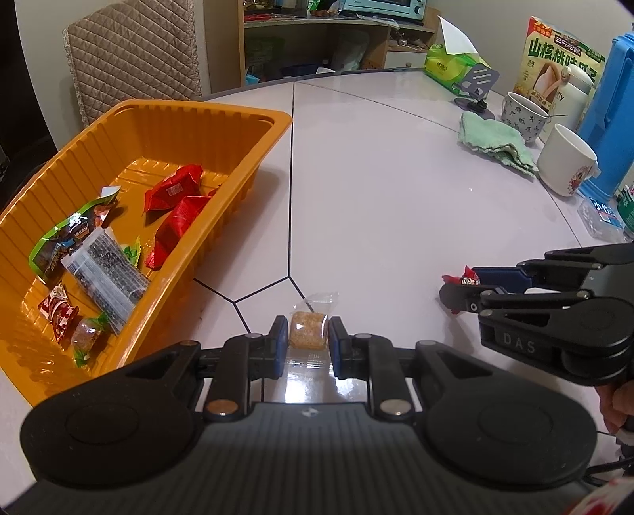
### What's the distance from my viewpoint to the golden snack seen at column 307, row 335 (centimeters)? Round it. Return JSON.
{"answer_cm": 14}

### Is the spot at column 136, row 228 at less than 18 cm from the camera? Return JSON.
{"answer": false}

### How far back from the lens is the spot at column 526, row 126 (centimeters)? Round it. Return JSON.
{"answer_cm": 37}

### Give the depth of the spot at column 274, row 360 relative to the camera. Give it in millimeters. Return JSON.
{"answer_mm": 100}

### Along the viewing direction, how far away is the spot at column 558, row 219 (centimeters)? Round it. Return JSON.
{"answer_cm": 29}

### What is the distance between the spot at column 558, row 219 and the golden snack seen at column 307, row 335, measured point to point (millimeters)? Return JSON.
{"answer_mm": 370}

